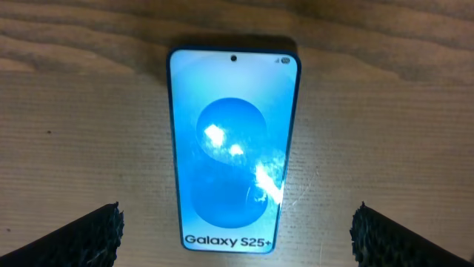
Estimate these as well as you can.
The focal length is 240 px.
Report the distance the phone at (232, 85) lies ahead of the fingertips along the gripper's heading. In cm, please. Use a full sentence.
In the pointing direction, the distance still to close between the jaws and the phone at (232, 85) is 6.6 centimeters.
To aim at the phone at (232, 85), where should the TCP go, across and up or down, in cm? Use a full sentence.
The planar move that aligns the end effector with the phone at (232, 85) is 0.3 centimeters to the left and 3.6 centimeters up.
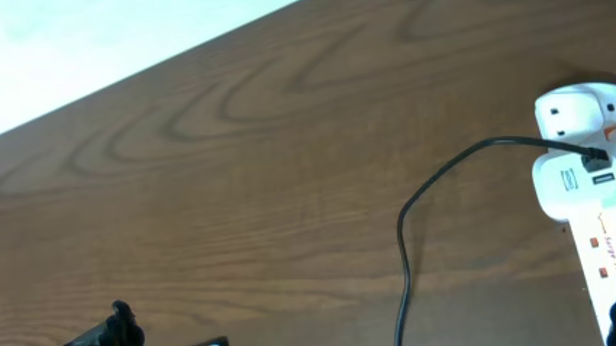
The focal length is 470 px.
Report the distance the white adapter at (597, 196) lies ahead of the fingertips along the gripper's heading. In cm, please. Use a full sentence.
In the pointing direction, the distance still to close between the jaws and the white adapter at (597, 196) is 21.3 centimeters.
